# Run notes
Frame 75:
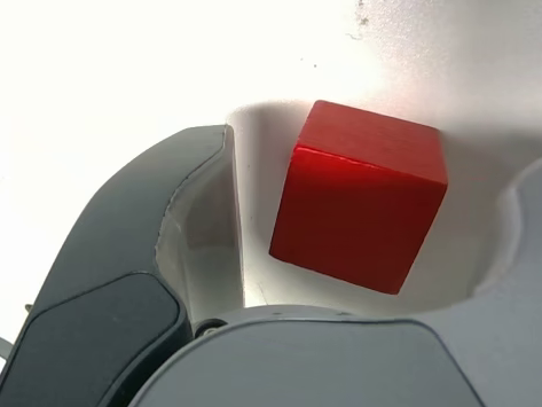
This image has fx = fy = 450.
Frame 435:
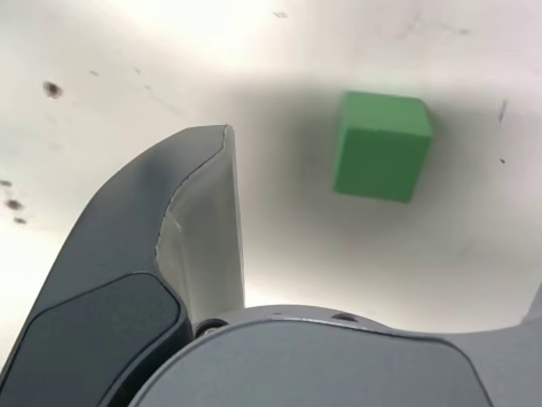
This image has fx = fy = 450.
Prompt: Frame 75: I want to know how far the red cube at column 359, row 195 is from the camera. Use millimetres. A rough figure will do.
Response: 118 millimetres.

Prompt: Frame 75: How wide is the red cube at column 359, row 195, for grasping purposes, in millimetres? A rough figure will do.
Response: 40 millimetres.

